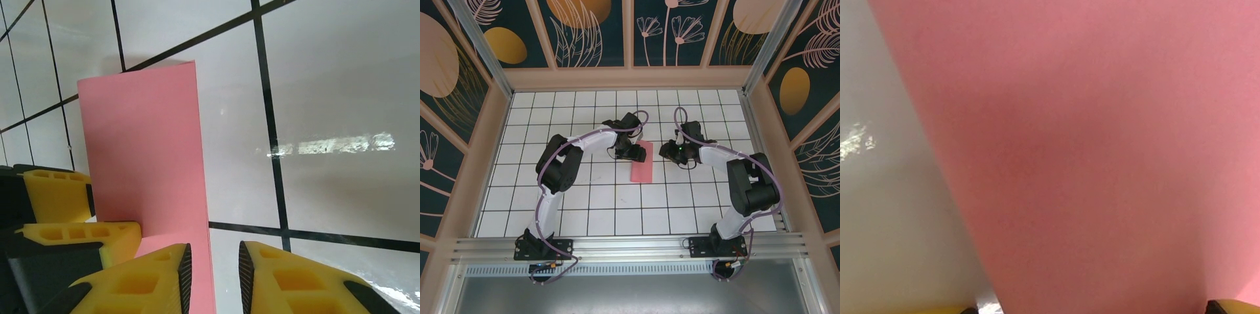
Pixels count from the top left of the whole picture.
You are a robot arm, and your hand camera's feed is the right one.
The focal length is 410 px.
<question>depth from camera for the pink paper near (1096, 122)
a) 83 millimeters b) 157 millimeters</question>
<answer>a)</answer>
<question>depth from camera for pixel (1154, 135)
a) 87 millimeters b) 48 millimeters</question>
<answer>a)</answer>
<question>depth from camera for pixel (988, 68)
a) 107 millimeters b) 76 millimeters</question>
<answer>b)</answer>
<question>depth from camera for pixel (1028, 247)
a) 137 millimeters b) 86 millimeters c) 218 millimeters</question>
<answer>b)</answer>
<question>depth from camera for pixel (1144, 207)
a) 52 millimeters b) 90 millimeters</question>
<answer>b)</answer>
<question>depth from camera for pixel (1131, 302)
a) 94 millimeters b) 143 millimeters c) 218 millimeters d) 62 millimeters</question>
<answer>a)</answer>
